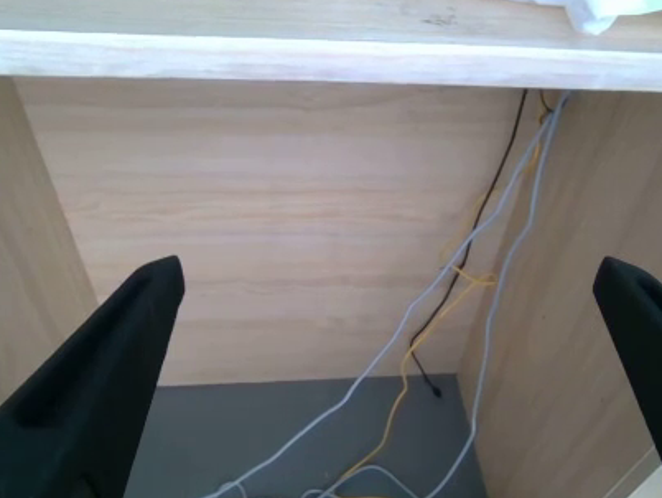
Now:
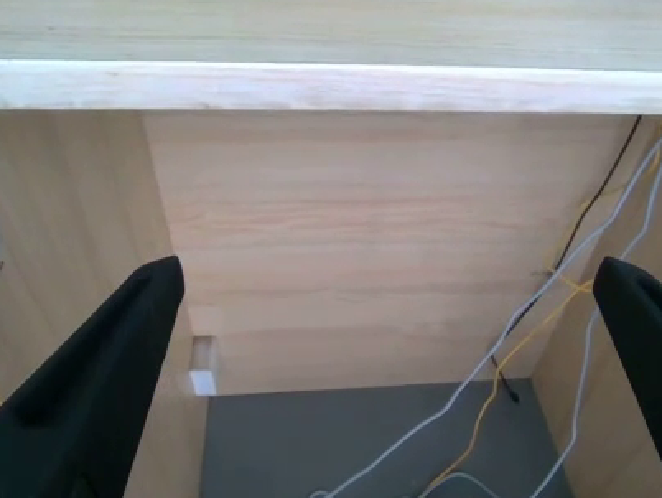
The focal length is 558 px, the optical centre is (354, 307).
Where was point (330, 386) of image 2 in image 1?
[252, 378]
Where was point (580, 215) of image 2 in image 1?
[479, 209]
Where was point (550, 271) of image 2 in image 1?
[458, 265]
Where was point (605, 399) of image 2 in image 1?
[507, 394]
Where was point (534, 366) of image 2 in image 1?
[458, 362]
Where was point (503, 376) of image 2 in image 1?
[423, 372]
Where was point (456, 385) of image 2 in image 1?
[380, 379]
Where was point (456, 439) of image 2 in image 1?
[373, 432]
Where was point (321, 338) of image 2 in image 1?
[237, 329]
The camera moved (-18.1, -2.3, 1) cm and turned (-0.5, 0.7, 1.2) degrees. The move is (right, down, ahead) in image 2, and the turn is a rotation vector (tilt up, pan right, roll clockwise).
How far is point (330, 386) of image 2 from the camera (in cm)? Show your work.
In image 1: (252, 378)
Lens distortion: small
Without the rotation = (252, 378) rotated by (0.5, -0.7, -1.2) degrees = (247, 375)
Parallax in x = 247 − 330 = -83 px
Pixels from centre = 247 − 354 = -107 px
Depth = (focal length × move right − pixels from centre × move ahead) ÷ parallax = (558 × (-18.1) − (-107) × 1) ÷ (-83) = (-10099.8 − (-107)) ÷ (-83) = -9992.8 ÷ (-83) = 120.4 cm
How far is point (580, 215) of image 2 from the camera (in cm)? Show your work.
In image 1: (479, 209)
Lens distortion: small
Without the rotation = (479, 209) rotated by (0.5, -0.7, -1.2) degrees = (470, 202)
Parallax in x = 470 − 580 = -110 px
Pixels from centre = 470 − 354 = 116 px
Depth = (focal length × move right − pixels from centre × move ahead) ÷ parallax = (558 × (-18.1) − 116 × 1) ÷ (-110) = (-10099.8 − 116) ÷ (-110) = -10215.8 ÷ (-110) = 92.9 cm
